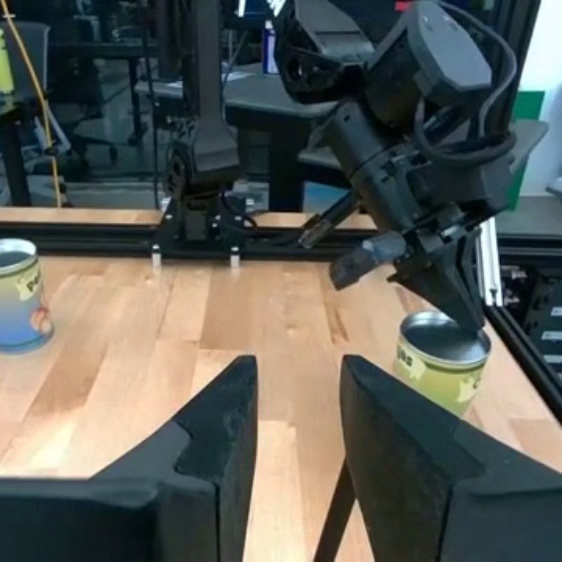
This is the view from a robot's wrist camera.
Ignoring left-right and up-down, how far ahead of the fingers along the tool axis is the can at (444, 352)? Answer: I'd say 24.1 cm.
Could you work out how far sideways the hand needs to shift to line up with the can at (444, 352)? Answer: 13.4 cm to the right, more or less.
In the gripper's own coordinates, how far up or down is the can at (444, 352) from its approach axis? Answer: It's 11.9 cm down.
